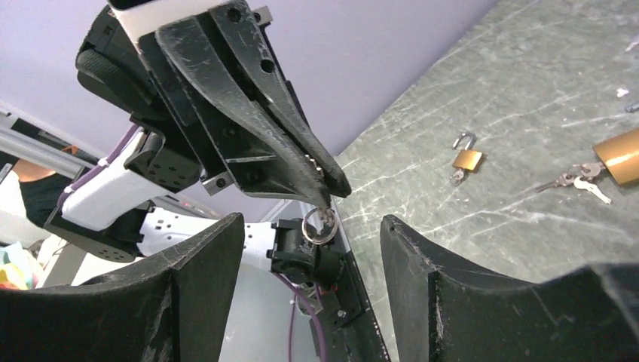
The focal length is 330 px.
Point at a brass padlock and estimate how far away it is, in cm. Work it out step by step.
Pixel: (466, 161)
Edge pixels: (455, 158), (481, 159)
Span in the image = √((481 − 455)² + (159 − 158)²) = 26 px
True span ≈ 3.7 cm
Distance = focal length × true span / span in the image = 330 × 3.7 / 26 = 47.0 cm
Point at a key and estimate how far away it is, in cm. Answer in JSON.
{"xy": [582, 184], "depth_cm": 37.7}
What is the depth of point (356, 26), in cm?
62.4
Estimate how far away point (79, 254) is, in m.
0.795
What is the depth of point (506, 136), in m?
0.481
